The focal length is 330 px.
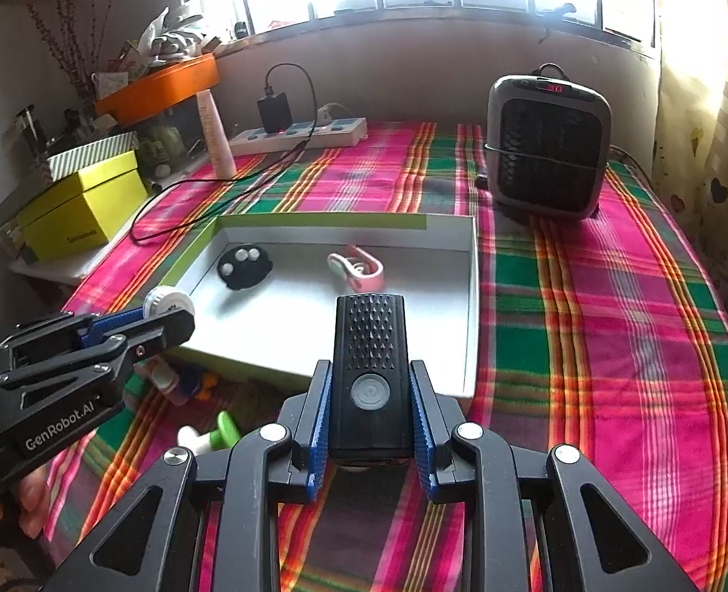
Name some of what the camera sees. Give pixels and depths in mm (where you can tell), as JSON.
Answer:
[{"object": "yellow box", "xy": [82, 206]}, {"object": "jar", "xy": [169, 300], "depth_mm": 148}, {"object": "tray", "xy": [474, 303], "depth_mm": 189}, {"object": "grey heater", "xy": [549, 144], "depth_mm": 225}]

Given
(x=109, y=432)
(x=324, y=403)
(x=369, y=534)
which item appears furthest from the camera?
(x=109, y=432)

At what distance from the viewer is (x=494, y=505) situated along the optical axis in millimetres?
53

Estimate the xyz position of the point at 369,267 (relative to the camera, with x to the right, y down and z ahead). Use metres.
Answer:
(0.004, -0.021, 0.240)

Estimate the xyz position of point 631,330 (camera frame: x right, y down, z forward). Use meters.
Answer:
(0.195, 0.027, 0.178)

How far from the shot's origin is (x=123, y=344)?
0.110 meters

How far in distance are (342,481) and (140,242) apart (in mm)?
400

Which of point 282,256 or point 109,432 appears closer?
point 109,432

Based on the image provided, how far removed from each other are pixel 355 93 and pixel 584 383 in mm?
603

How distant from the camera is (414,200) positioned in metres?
0.324

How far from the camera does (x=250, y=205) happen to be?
36.7cm

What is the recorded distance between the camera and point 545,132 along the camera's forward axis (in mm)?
220

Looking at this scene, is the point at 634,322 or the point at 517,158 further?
the point at 517,158

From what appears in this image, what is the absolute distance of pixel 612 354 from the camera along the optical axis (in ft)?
0.563

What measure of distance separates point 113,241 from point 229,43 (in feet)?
1.580

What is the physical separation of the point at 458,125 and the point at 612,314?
429 millimetres

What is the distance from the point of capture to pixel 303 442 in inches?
3.01

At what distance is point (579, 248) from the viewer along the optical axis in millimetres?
244
